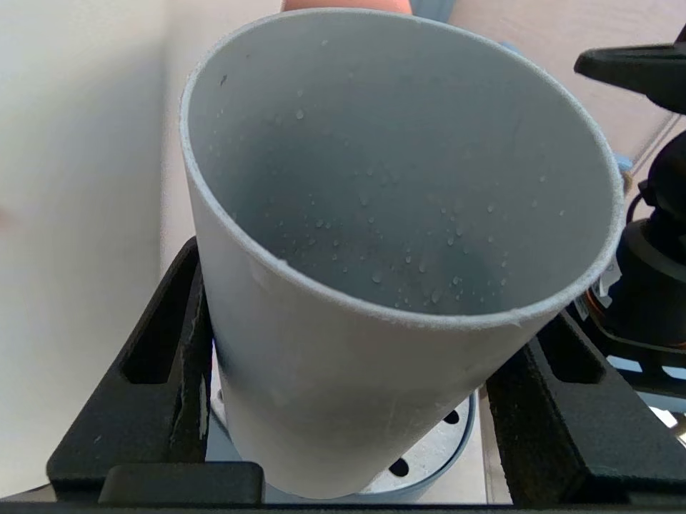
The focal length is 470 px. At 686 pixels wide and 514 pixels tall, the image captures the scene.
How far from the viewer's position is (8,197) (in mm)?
95

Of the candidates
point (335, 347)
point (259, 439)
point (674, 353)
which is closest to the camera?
point (335, 347)

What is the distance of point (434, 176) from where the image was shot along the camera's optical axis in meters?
0.126

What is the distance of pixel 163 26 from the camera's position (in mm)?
102

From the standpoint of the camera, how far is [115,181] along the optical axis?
10.9 cm

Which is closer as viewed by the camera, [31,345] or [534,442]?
[534,442]

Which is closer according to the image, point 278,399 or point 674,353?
point 278,399

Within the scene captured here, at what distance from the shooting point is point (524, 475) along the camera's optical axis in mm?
89

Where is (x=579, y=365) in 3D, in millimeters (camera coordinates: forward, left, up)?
(97, -47, -22)

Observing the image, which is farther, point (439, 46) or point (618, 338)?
point (618, 338)

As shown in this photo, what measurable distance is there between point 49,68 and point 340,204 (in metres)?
0.081

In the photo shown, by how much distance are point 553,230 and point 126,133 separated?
3.76 inches

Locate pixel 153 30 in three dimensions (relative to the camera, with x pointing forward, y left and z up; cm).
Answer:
(9.9, 4.2, 5.0)

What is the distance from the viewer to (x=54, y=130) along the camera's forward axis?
3.65 inches

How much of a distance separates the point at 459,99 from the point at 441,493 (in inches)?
7.55

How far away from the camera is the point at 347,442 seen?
3.92 inches

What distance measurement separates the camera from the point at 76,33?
8.6 centimetres

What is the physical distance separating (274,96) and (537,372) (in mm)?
79

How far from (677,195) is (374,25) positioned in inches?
12.73

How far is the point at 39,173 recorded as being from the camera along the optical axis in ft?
0.314

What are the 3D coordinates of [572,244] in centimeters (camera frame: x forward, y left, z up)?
(8.8, -4.1, 0.2)

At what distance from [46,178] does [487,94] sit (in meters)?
0.100

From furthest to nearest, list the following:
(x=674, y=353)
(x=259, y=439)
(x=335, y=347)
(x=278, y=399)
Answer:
(x=674, y=353), (x=259, y=439), (x=278, y=399), (x=335, y=347)
